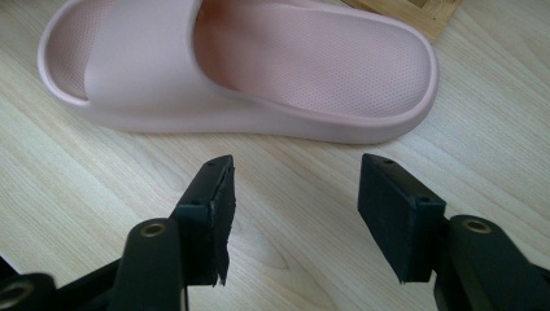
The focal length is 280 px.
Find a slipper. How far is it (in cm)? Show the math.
Pixel: (310, 69)
Opposite edges: (38, 55), (437, 77)
Span in the image = √((437 − 38)² + (77 − 55)²) = 400 px
True span ≈ 25.1 cm
Distance = focal length × true span / span in the image = 280 × 25.1 / 400 = 17.6 cm
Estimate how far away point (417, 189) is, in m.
0.076
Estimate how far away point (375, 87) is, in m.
0.175
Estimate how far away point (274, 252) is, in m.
0.190
